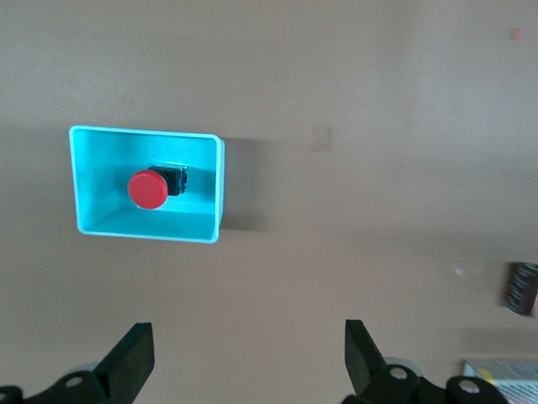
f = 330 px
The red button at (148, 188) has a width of 3.9 centimeters.
